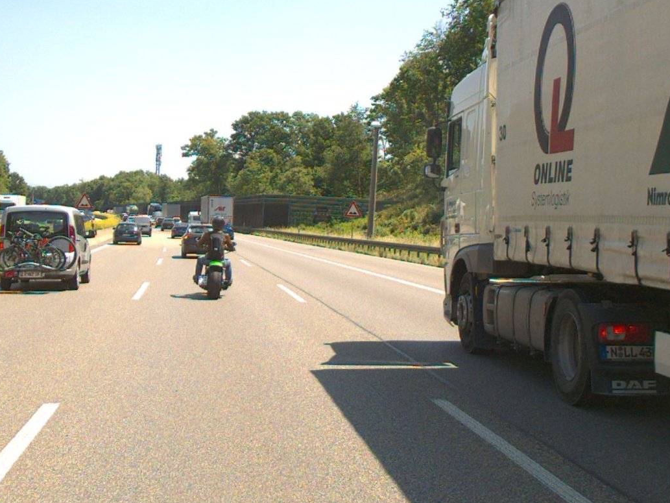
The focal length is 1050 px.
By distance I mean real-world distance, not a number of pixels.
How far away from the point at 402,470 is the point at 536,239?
173 inches

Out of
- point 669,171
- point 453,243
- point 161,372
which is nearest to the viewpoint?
point 669,171

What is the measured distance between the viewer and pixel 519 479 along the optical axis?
659 cm

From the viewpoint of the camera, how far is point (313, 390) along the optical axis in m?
9.83

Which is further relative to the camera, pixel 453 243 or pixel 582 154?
pixel 453 243

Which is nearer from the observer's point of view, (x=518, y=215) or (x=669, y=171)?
(x=669, y=171)

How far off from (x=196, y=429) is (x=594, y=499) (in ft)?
9.58

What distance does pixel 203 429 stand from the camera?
25.5 feet

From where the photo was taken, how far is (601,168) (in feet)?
29.1

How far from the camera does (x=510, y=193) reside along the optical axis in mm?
11680

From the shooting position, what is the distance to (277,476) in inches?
250

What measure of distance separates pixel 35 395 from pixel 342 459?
3499mm

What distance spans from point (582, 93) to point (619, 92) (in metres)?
0.84

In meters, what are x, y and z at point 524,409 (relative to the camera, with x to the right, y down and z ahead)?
(1.59, 1.26, 9.09)

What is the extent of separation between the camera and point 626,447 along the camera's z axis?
7705 mm

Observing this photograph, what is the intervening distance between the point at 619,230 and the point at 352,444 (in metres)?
2.79

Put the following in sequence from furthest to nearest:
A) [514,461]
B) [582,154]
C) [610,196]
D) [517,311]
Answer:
[517,311] > [582,154] > [610,196] > [514,461]

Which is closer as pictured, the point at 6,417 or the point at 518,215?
the point at 6,417

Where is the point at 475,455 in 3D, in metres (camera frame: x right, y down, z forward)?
(0.94, 1.32, 7.28)

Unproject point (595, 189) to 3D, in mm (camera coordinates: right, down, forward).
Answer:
(2176, -496, 9072)

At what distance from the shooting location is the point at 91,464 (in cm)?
662

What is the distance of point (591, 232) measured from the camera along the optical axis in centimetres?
910

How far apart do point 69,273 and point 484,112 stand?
12.1m
